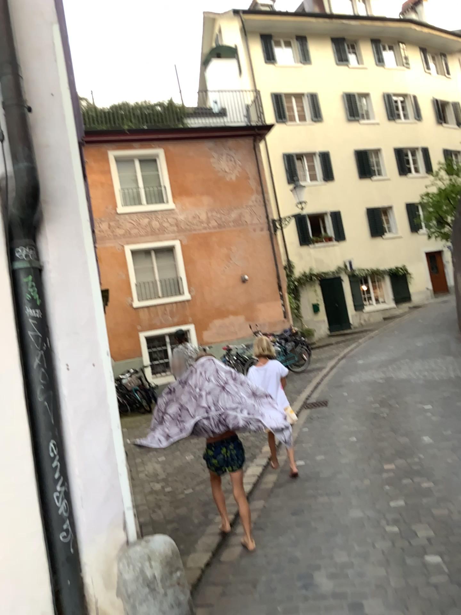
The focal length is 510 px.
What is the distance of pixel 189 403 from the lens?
10.7 feet

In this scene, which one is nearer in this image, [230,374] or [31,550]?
[31,550]

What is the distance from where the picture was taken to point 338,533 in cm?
327

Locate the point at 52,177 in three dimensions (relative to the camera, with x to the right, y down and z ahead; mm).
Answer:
(-829, -593, 2365)

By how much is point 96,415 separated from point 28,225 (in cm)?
90

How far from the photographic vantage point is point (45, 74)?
2.41 metres

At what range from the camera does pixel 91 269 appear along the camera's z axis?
2400 millimetres

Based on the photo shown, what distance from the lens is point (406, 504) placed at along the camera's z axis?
139 inches

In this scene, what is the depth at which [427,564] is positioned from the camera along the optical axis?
9.02 ft

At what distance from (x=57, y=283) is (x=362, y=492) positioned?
2.81 m

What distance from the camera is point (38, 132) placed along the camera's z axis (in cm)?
235

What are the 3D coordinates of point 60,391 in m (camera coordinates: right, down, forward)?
(-0.76, 0.38, 2.26)

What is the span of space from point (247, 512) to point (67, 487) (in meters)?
1.96

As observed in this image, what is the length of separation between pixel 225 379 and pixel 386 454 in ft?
6.93

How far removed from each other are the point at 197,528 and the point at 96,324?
2.01m

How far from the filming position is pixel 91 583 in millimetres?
2191

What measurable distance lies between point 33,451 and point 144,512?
2293 millimetres

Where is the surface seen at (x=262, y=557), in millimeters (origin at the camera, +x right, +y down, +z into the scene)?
(186, 1543, 3127)

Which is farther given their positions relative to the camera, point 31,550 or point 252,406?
point 252,406

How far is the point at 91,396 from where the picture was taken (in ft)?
7.62
